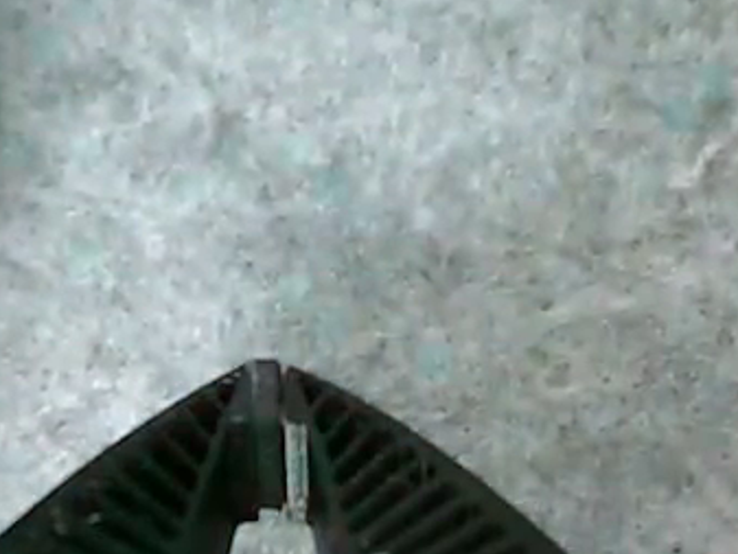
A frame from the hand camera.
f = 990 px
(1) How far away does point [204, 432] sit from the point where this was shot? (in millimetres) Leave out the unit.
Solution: 114
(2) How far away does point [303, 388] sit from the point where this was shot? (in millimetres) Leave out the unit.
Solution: 123
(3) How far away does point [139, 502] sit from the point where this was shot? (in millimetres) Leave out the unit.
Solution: 100
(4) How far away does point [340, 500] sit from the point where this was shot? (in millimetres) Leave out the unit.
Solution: 104
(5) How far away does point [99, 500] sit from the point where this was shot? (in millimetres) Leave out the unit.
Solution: 100
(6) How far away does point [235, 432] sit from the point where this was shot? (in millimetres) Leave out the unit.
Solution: 115
